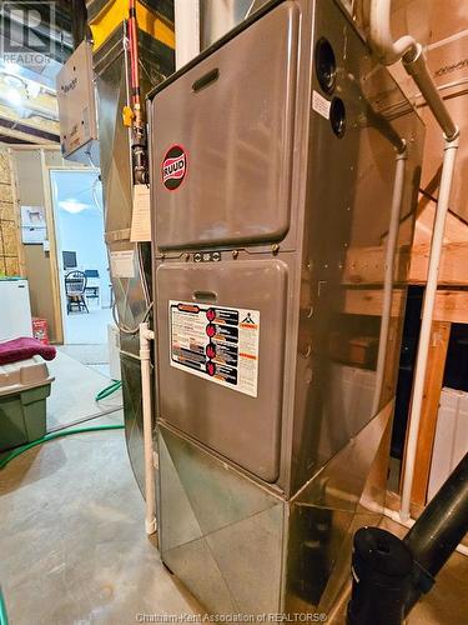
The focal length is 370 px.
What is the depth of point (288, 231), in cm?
72.8
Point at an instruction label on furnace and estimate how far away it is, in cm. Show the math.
Position in the image: (216, 344)
Endpoints: (169, 310), (257, 374)
Apparent span = √((257 - 169)² + (374 - 310)²) = 109 px
Real span ≈ 26.1 cm
Distance = focal length · real span / apparent span = 370 · 26.1 / 109 = 88.6 cm
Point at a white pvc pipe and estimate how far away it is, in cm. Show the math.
Position in the image: (426, 321)
Endpoints: (403, 520), (452, 141)
Apparent span = √((452 - 403)² + (520 - 141)²) = 382 px
Real span ≈ 121.4 cm
Distance = focal length · real span / apparent span = 370 · 121.4 / 382 = 117.6 cm
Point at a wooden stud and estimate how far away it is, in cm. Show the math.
Position in the image: (429, 409)
Endpoints: (417, 505), (442, 321)
Apparent span = √((442 - 417)² + (505 - 321)²) = 186 px
Real span ≈ 65.9 cm
Distance = focal length · real span / apparent span = 370 · 65.9 / 186 = 131.1 cm
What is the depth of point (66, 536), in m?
1.34
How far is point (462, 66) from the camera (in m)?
1.19
